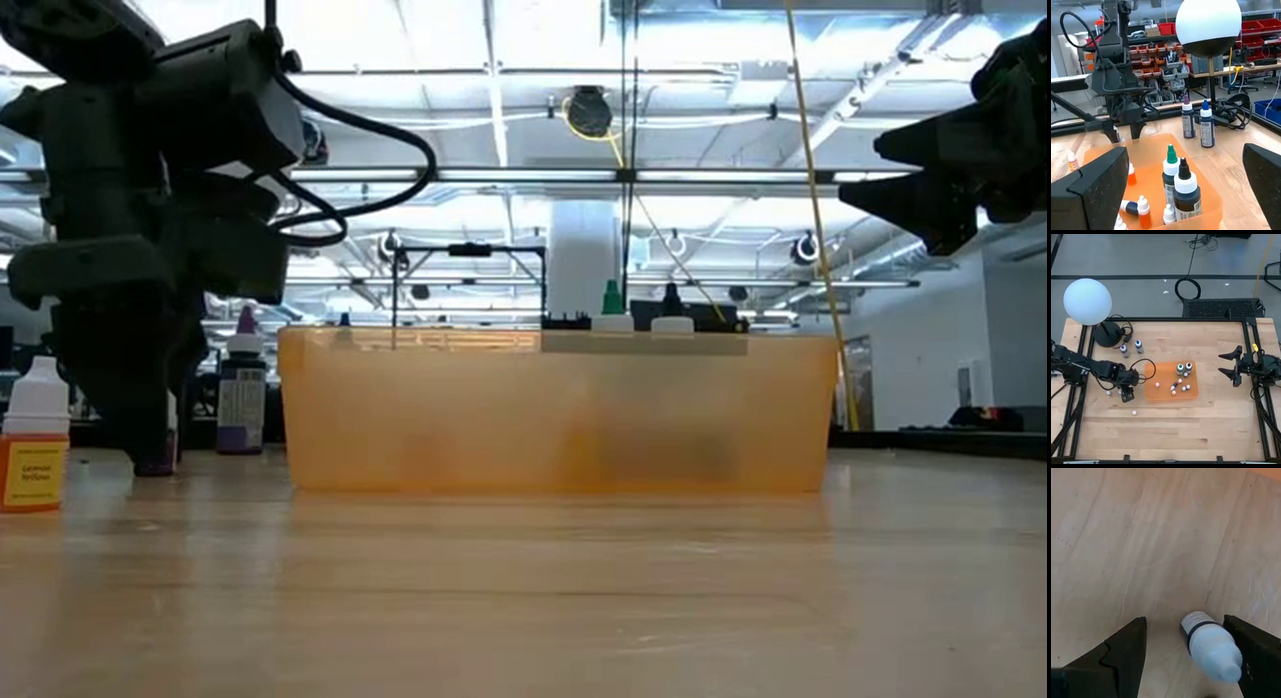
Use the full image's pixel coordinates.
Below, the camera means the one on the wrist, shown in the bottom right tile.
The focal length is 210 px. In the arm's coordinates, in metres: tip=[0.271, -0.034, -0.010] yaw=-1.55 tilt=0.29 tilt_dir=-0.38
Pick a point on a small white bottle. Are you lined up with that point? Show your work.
Small white bottle: pixel (1210, 647)
Where the gripper would land: (1183, 621)
Gap right in the image: about 0.004 m
Gap up in the image: about -0.002 m
Image right, in the arm's axes = (cos(yaw), sin(yaw)) = (cos(-1.55), sin(-1.55)) = (0.021, -1.000)
Image up, in the arm's axes = (-sin(yaw), cos(yaw)) = (1.000, 0.021)
Move = gap right * image right + gap up * image up = 0.004 * (0.021, -1.000) + (-0.002) * (1.000, 0.021) = (-0.002, -0.004) m
New position = tip + move = (0.271, -0.034) + (-0.002, -0.004) = (0.269, -0.038) m
Length of the move = sqrt((-0.002)^2 + (-0.004)^2) = 0.004 m
Lined up (within 0.02 m)? 0.004 < 0.02, so yes
